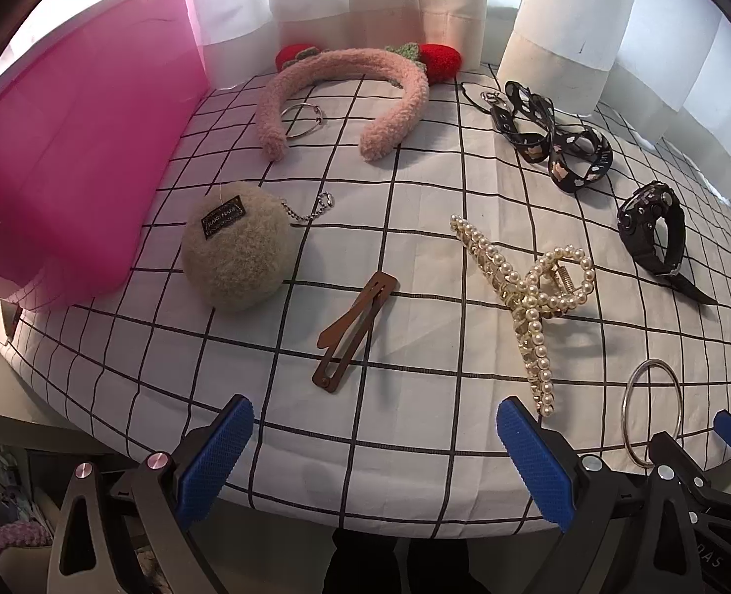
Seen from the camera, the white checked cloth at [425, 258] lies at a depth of 16.7 centimeters.
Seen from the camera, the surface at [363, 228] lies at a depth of 17.7 centimeters.
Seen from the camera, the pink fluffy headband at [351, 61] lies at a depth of 23.4 centimeters.
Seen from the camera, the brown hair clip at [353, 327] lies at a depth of 15.3 centimeters.
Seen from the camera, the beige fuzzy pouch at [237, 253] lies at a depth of 13.5 centimeters.
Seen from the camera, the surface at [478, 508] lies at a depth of 11.4 centimeters.
